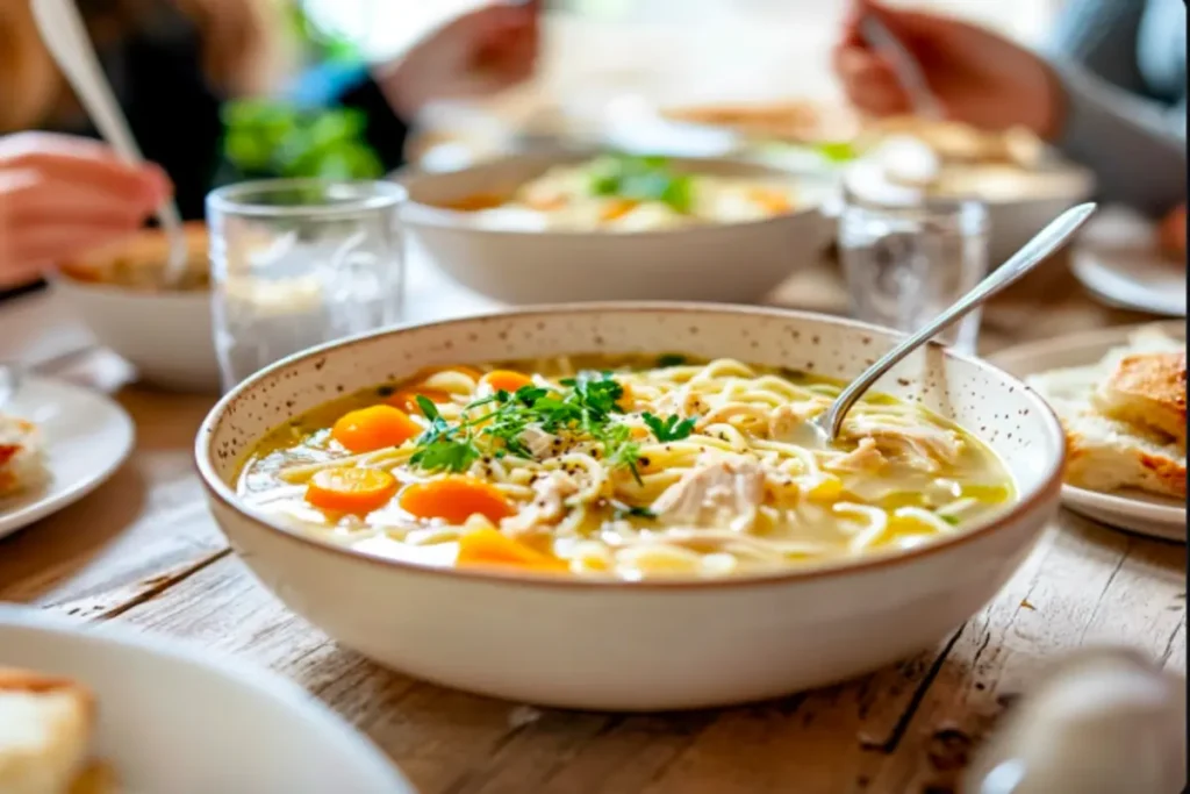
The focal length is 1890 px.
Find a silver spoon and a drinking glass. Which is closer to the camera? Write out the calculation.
Silver spoon: at (956, 312), depth ≈ 52.9 cm
Drinking glass: at (300, 265), depth ≈ 64.6 cm
Comparison: 52.9 < 64.6
Closer: silver spoon
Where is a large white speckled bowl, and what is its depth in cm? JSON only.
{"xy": [660, 613], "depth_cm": 40.0}
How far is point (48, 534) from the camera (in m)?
0.548
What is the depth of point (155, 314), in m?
0.660
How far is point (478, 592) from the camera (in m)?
0.402
